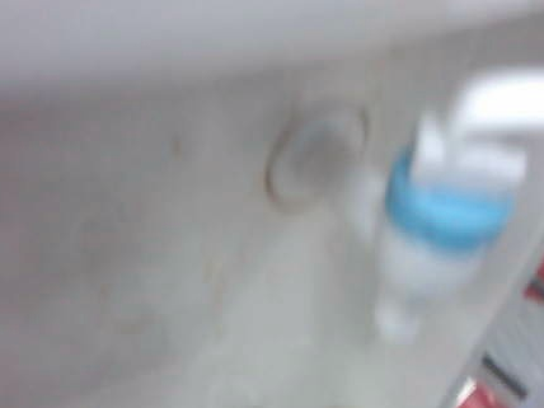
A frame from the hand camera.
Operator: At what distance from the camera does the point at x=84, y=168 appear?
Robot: 115 millimeters
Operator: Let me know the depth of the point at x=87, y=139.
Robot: 111 millimeters
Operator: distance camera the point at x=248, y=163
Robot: 139 millimeters
